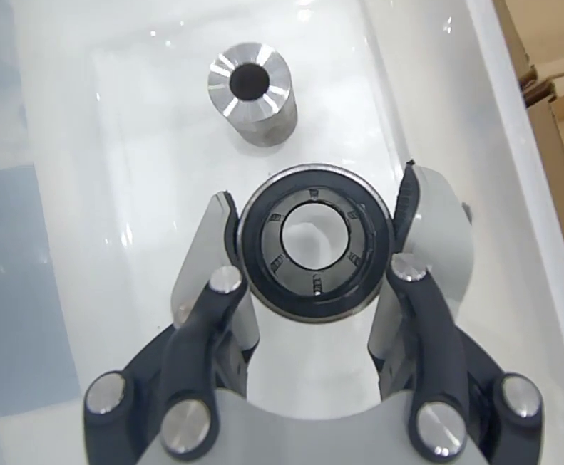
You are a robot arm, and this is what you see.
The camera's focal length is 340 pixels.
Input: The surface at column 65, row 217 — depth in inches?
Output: 8.4
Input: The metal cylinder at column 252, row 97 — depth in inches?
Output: 5.9
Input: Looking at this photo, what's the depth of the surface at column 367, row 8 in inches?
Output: 7.4
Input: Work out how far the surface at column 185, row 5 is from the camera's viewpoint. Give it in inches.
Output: 7.6
